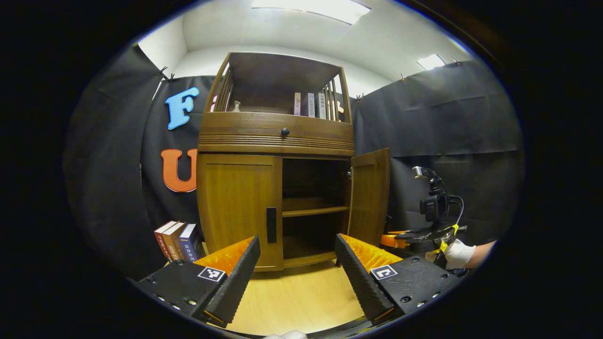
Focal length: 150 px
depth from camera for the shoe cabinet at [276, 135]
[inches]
About 17.9 in
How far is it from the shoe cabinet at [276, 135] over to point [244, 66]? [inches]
About 19.5 in
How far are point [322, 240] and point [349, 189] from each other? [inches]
About 15.6 in
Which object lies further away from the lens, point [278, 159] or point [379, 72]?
Point [379, 72]
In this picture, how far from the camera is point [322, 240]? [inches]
About 28.6 in
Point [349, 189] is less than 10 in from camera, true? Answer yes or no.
No
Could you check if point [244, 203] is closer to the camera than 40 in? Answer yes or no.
Yes
